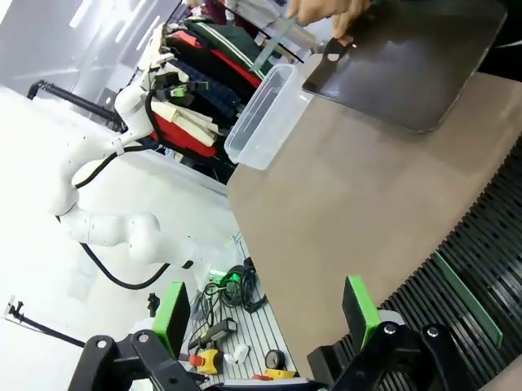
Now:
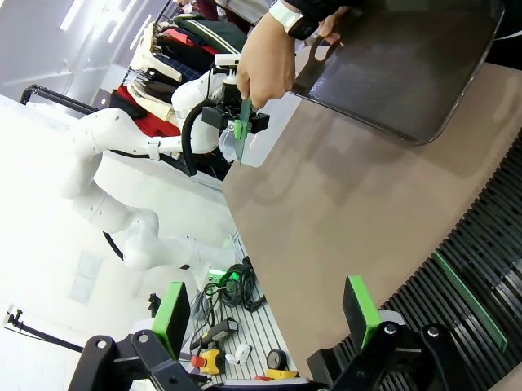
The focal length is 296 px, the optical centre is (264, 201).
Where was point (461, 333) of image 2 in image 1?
[458, 331]
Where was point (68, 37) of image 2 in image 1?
[77, 35]
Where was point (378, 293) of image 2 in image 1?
[377, 292]
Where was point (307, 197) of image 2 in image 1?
[310, 199]
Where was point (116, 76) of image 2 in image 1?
[122, 75]
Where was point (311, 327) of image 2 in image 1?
[312, 326]
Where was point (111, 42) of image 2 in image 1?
[118, 42]
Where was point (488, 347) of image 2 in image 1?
[484, 343]
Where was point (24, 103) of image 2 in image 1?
[30, 97]
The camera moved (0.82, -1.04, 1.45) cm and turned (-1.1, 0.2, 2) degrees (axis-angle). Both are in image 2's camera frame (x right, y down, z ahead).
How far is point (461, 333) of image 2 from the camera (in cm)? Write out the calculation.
Same point in image 1: (458, 331)
Lens distortion: too large to triangulate
Depth: about 24.8 cm
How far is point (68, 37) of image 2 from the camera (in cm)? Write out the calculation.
Same point in image 1: (77, 35)
Lens distortion: too large to triangulate
Depth: about 258.0 cm
